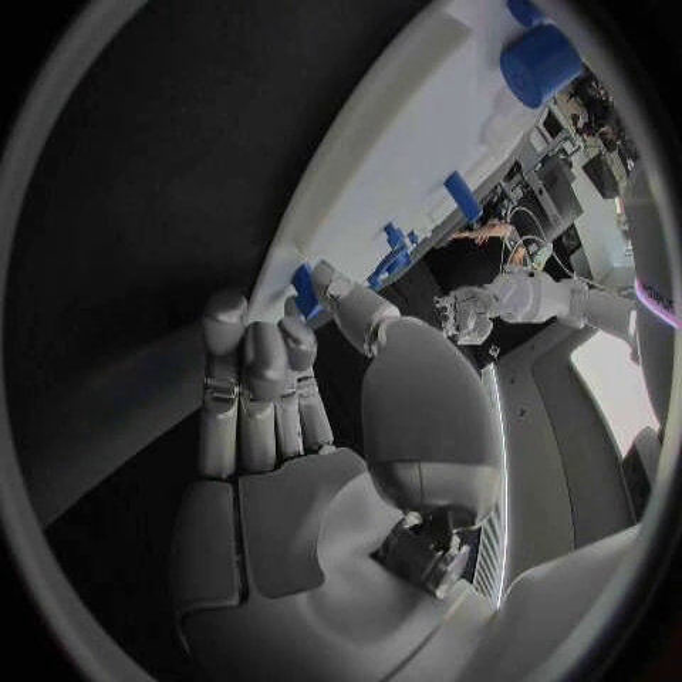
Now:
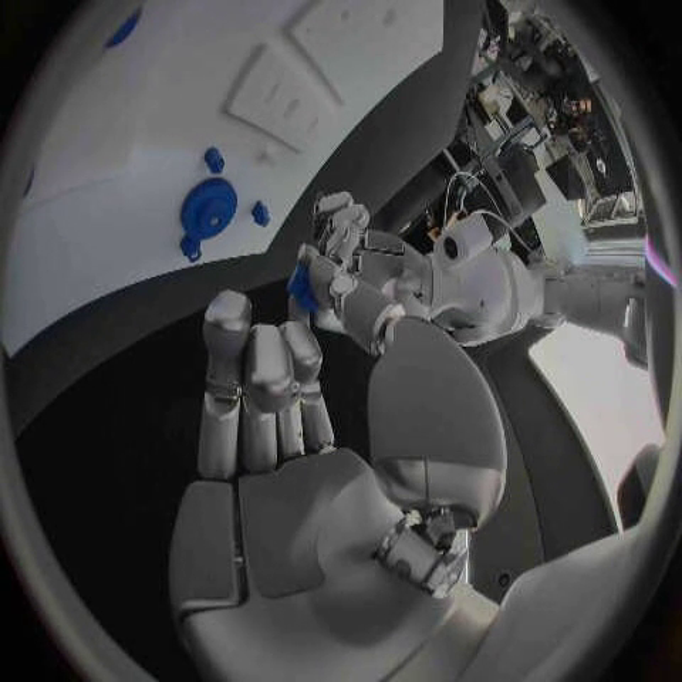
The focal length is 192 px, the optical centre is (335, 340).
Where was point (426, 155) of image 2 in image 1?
[486, 192]
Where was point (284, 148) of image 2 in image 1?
[431, 223]
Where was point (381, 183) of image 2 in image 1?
[454, 219]
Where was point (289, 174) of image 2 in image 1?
[424, 233]
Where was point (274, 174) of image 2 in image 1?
[419, 235]
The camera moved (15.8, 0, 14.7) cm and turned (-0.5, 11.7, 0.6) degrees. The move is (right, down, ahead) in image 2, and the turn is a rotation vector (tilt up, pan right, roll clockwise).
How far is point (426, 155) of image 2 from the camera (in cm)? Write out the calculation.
In image 1: (486, 192)
Lens distortion: too large to triangulate
Estimated depth ≈ 41.8 cm
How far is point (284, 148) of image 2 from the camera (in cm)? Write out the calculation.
In image 1: (431, 223)
Lens distortion: too large to triangulate
Estimated depth ≈ 16.4 cm
